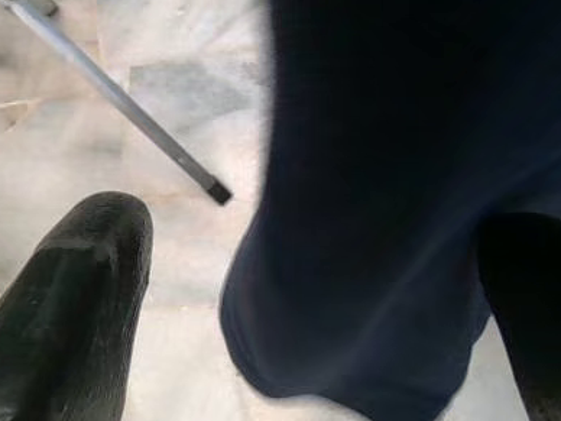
1. Report the depth value at the spot at pixel (232, 146).
812 mm
2. Is the spot at pixel (83, 394) nearer to the point the photo was taken from than the spot at pixel (120, 97)?
yep
3. Checking: how far is the spot at pixel (532, 376) from my camera right now?
84 mm
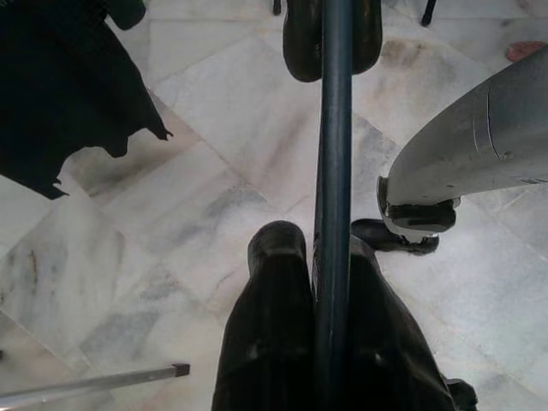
4. Report the depth value at the spot at pixel (273, 117).
876 mm
5. Is the spot at pixel (438, 12) nearer to the point the photo was taken from than the spot at pixel (336, 47)?
nope
6. Checking: how far is the spot at pixel (230, 269) from my camera right now?
804 mm
